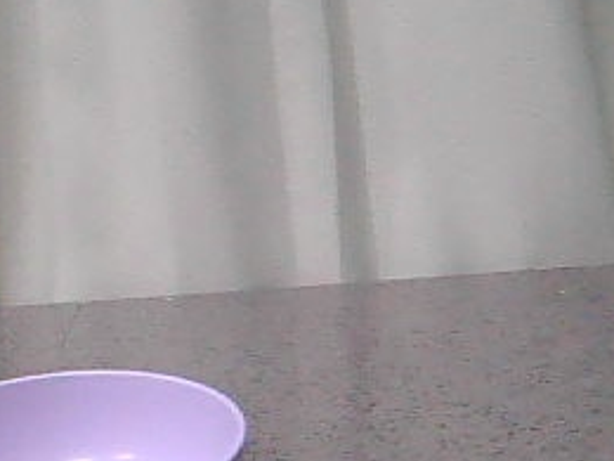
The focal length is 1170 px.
Which of the spot at <187, 46> and the spot at <329, 455> is the camera farther from?
1) the spot at <329, 455>
2) the spot at <187, 46>
Answer:
2
How far is the spot at <374, 109> to the spot at <187, 46>?
1) 261 millimetres
2) 126 millimetres
Answer:
2
For the log: distance between the spot at <421, 291> and the spot at <485, 17>?
1) 80 millimetres
2) 37 millimetres
3) 369 millimetres
4) 172 millimetres
Answer:
4
If you stretched a string from the spot at <329, 455> straight to the spot at <50, 183>, how long would it be?
1) 621 millimetres
2) 2108 millimetres
3) 337 millimetres
4) 1144 millimetres
Answer:
3
Find the depth of the spot at <485, 17>.
1) 349 millimetres
2) 753 millimetres
Answer:
2
